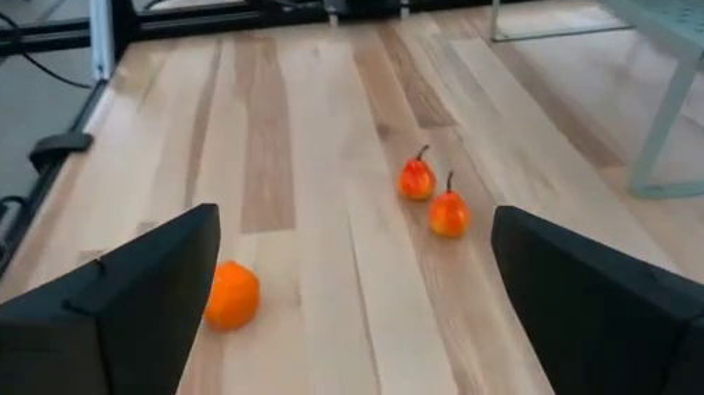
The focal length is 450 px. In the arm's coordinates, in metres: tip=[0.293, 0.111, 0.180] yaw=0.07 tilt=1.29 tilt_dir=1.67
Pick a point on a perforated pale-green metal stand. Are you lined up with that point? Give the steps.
Perforated pale-green metal stand: at (690, 13)
Where the gripper would land if lowered straight down: below the image
Error right in the image: about 0.252 m
Error up in the image: about 0.240 m
Image right, in the arm's axes = (cos(yaw), sin(yaw)) = (cos(0.07), sin(0.07)) = (0.998, 0.070)
Image up, in the arm's axes = (-sin(yaw), cos(yaw)) = (-0.070, 0.998)
Move = error right * image right + error up * image up = 0.252 * (0.998, 0.070) + 0.240 * (-0.070, 0.998) = (0.235, 0.257) m
Goal = tip + move = (0.293, 0.111) + (0.235, 0.257) = (0.528, 0.368) m
Distance to move = sqrt(0.235^2 + 0.257^2) = 0.348 m
Lined up (within 0.02 m)? 0.348 >= 0.02, so no
